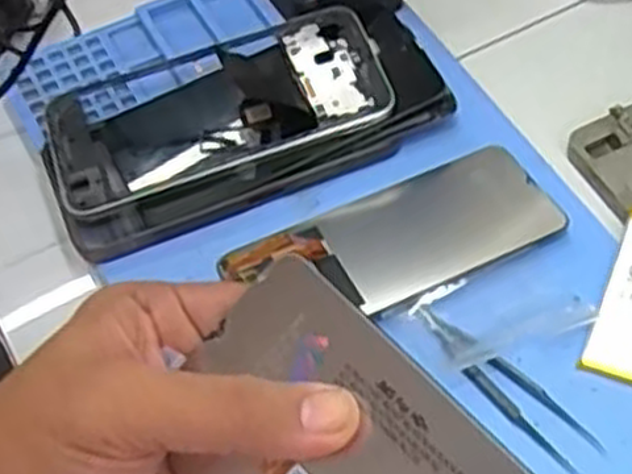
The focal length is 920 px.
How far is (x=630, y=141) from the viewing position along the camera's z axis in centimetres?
46.7

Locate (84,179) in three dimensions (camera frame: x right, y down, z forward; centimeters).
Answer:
(-10.8, -2.7, 46.7)

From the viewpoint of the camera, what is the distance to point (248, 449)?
0.26 meters

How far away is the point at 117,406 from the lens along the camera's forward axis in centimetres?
25.2

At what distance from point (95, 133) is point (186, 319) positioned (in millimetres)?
228

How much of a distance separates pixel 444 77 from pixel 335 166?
0.247ft

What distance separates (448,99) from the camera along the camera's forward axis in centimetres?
47.3

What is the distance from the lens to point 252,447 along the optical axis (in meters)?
0.26

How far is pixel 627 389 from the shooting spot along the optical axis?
0.39 meters

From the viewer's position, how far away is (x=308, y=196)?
0.47 meters

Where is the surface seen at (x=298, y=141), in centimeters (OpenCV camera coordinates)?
(-0.7, -4.7, 46.1)

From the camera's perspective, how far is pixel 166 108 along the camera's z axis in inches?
19.77

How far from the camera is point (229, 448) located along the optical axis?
0.26 meters

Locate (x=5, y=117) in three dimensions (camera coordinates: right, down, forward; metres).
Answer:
(-0.158, -0.062, 0.517)

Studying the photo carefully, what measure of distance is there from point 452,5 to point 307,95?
13.8 centimetres
